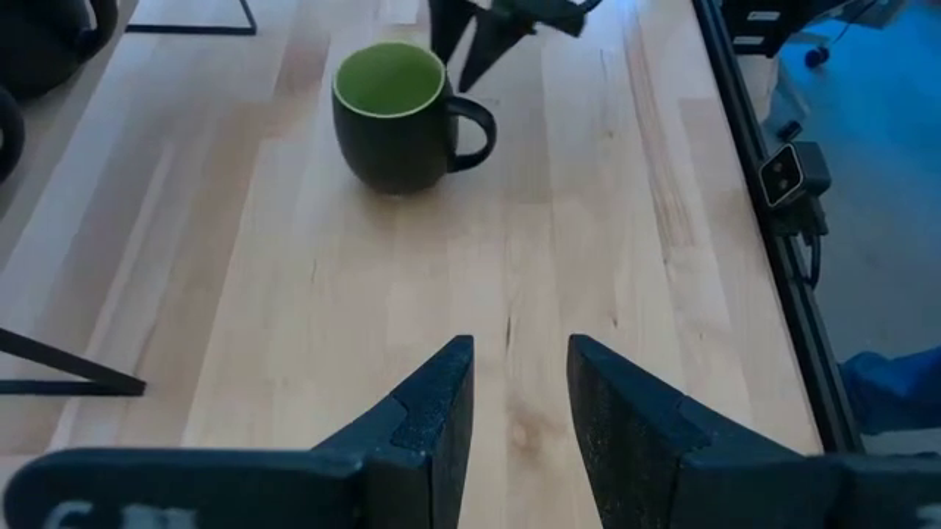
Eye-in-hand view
Query: Say the move that gets the fingers lined up with the mug handle at [462, 108]. Roughly is fine. Don't use digits.
Result: Left: two centimetres, then up: five centimetres
Query: quick check: the dark mug at [390, 140] left or right of the tool tip
Result: Left
Query: What is the distance between the camera and the mug handle at [462, 108]? Roughly is fine. Don't use digits.
Result: Thirty-seven centimetres
Query: Along the gripper's pointing direction, how far is the fingertip plane from the dark mug at [390, 140]? Roughly is fine. Don't use digits.
Result: Twenty-seven centimetres
Query: Check the wrist cam and decide if the hand goes up or down to aim at the dark mug at [390, 140].
Result: Up
